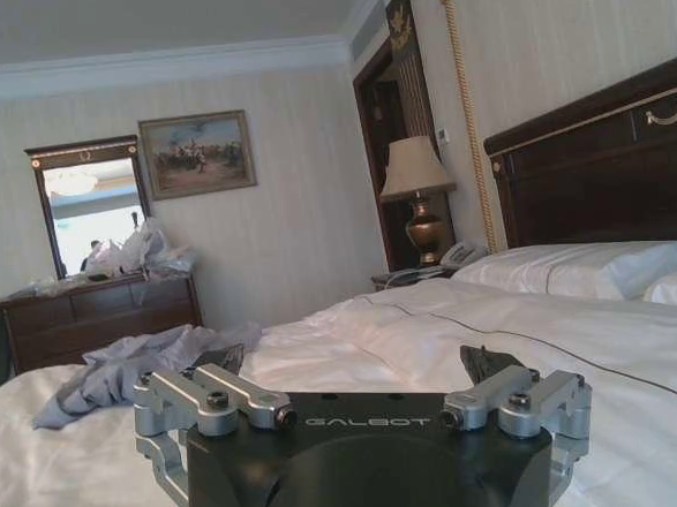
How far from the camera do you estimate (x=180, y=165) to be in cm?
344.8

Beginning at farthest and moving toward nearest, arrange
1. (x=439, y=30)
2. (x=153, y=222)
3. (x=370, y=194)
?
(x=370, y=194) > (x=153, y=222) > (x=439, y=30)

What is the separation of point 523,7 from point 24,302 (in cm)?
313.9

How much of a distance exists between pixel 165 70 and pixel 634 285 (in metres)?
3.411

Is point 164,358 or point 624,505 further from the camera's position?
point 164,358

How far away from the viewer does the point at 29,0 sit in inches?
96.03

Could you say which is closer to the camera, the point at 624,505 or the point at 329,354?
the point at 624,505

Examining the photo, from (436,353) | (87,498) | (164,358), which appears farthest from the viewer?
(164,358)

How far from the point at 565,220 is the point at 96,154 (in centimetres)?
311.0

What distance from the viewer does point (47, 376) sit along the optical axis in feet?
4.662

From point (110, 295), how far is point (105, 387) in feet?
6.902

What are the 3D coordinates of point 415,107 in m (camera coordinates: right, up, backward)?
(0.482, 0.912, -2.820)

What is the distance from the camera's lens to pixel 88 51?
3.114 meters

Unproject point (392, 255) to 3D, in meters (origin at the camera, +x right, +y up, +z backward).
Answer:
(0.450, -0.015, -3.779)

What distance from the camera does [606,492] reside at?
0.399 m

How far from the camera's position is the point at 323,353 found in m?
1.148

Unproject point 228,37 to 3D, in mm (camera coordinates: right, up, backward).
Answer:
(-834, 1646, -3391)

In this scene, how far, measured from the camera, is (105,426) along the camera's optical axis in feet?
2.905

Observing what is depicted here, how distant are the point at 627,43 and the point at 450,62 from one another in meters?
1.068

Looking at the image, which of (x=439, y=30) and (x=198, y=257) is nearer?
(x=439, y=30)

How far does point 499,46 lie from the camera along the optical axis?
2.007 m

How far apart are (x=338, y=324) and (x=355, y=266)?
242.2 centimetres

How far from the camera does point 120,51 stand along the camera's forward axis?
10.611 feet
